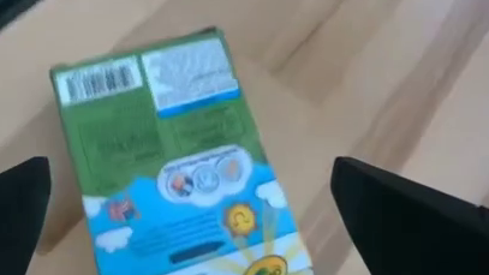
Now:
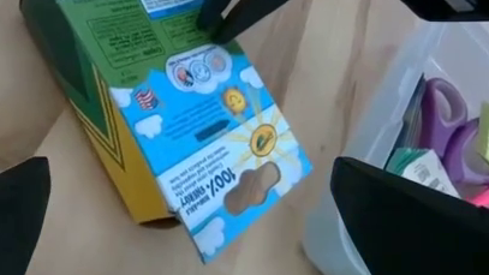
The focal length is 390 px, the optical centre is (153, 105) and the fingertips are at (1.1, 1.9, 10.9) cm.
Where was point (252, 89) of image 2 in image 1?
[270, 209]
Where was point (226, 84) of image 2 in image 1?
[235, 198]
